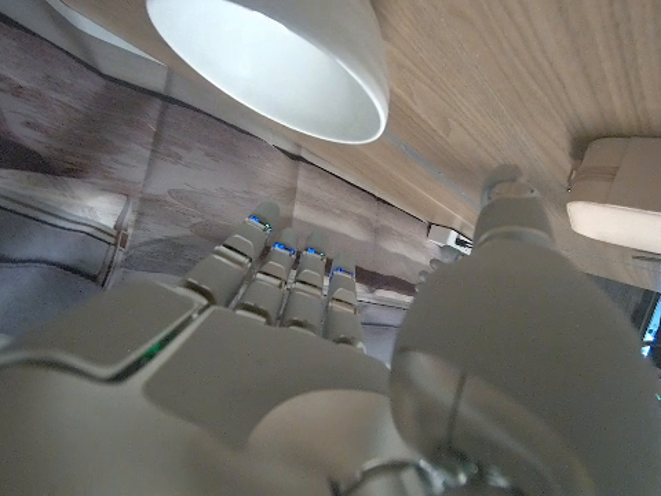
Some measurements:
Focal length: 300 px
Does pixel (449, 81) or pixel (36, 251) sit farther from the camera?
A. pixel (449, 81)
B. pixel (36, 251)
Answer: B
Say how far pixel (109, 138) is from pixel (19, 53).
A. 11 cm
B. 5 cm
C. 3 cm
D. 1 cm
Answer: A
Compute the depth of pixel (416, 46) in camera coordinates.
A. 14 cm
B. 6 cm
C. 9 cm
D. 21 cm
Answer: D
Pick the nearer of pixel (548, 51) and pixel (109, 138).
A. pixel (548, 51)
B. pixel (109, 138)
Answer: A
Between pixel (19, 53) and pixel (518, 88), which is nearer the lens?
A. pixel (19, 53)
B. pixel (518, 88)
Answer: B
